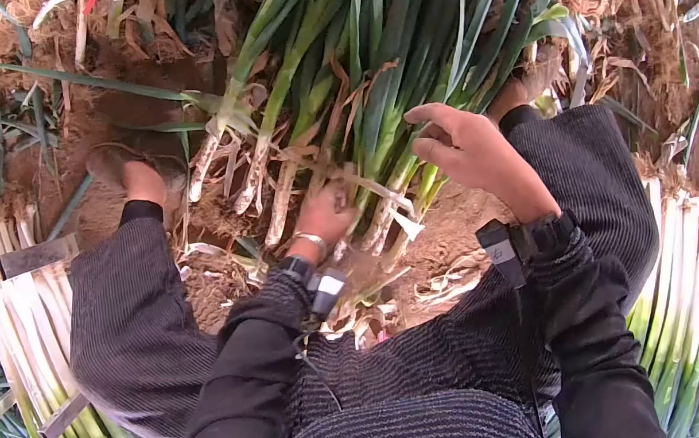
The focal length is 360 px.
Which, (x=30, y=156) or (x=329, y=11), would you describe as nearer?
(x=329, y=11)

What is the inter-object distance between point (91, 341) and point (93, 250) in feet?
0.593

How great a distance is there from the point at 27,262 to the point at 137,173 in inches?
10.41

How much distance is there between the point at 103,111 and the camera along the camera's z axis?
0.652m

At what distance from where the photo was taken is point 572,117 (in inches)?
16.67

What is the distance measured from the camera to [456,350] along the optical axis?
40.7 centimetres

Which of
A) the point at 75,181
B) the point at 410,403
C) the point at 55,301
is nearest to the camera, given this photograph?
the point at 410,403

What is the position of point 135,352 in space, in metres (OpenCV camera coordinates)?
(-0.265, 0.168, 0.362)

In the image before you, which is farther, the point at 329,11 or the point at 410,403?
the point at 329,11

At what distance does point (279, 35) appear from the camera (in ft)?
1.857

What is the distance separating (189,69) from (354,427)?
0.718m

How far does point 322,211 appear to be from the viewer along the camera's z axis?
0.527 meters

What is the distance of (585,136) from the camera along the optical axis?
0.398 meters

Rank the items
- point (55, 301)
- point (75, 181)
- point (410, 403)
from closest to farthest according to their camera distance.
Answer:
1. point (410, 403)
2. point (55, 301)
3. point (75, 181)

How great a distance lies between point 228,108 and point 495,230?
1.609ft

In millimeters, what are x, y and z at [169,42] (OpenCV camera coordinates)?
(-360, -363, 590)

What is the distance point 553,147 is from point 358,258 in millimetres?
393

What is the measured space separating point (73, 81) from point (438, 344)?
2.969 feet

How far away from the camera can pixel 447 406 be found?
0.259m

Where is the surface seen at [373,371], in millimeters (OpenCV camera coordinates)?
(33, 194, 423)

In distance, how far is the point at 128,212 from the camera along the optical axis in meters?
0.546

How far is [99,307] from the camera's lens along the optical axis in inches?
15.21
